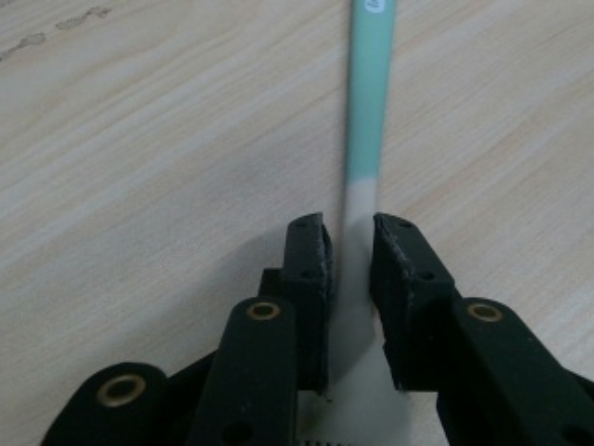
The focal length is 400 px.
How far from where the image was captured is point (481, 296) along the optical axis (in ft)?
0.372

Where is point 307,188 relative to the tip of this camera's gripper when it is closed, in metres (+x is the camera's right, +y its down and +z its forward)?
(-0.011, -0.018, 0.011)

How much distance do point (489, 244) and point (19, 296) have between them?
0.135m

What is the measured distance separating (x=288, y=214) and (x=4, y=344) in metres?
0.083

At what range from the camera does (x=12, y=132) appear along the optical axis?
0.424 feet

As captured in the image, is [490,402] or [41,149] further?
[41,149]

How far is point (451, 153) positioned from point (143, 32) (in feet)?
0.370

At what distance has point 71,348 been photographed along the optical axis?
109mm

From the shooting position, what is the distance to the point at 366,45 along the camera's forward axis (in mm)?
137

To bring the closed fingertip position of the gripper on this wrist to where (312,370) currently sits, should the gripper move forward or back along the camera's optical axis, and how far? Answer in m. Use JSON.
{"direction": "back", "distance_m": 0.037}

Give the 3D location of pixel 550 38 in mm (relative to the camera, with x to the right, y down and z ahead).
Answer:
(93, -68, 143)

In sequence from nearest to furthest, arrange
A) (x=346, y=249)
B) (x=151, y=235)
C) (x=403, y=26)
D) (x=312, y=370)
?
(x=312, y=370) < (x=346, y=249) < (x=151, y=235) < (x=403, y=26)

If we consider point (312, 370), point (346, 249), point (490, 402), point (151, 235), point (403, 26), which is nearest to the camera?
point (490, 402)

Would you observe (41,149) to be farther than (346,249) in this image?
Yes

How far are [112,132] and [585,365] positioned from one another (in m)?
0.156

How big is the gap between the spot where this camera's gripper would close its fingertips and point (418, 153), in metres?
0.041

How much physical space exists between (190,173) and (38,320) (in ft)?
0.188

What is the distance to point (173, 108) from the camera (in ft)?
0.433

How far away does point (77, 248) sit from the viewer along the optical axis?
0.117 m

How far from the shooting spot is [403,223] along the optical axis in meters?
0.092

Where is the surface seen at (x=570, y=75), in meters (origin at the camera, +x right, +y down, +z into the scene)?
(0.097, -0.052, 0.138)

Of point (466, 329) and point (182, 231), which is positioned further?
point (182, 231)

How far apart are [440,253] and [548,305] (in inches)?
1.33

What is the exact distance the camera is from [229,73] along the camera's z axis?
0.448 ft

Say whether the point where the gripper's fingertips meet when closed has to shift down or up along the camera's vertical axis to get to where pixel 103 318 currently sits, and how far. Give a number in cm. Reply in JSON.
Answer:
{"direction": "down", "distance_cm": 1.8}

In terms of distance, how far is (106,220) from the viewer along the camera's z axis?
12.0 centimetres

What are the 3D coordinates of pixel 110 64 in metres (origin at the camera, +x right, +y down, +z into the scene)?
(-0.063, -0.053, 0.138)
